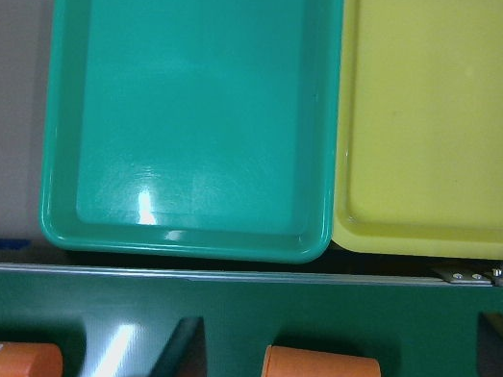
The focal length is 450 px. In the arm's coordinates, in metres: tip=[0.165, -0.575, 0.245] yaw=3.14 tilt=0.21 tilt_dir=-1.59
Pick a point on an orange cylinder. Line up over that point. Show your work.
Orange cylinder: at (293, 370)
Where the gripper would land: (320, 258)
Error right in the image: about -0.022 m
Error up in the image: about -0.068 m
Image right, in the arm's axes = (cos(yaw), sin(yaw)) = (cos(3.14), sin(3.14)) = (-1.000, 0.002)
Image up, in the arm's axes = (-sin(yaw), cos(yaw)) = (-0.002, -1.000)
Move = error right * image right + error up * image up = -0.022 * (-1.000, 0.002) + (-0.068) * (-0.002, -1.000) = (0.022, 0.068) m
Goal = tip + move = (0.165, -0.575) + (0.022, 0.068) = (0.187, -0.507) m
Distance to move = sqrt(0.022^2 + 0.068^2) = 0.071 m
Lined up already (within 0.02 m)? 0.071 >= 0.02, so no
